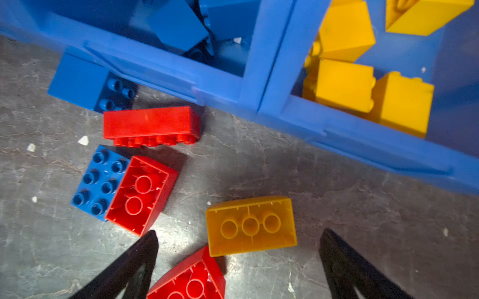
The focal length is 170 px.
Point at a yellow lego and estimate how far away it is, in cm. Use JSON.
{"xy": [251, 224], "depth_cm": 12.7}
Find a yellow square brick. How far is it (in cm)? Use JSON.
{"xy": [341, 87], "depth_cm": 11.7}
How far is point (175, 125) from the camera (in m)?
0.123
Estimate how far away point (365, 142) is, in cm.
9.5
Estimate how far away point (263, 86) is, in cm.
8.7
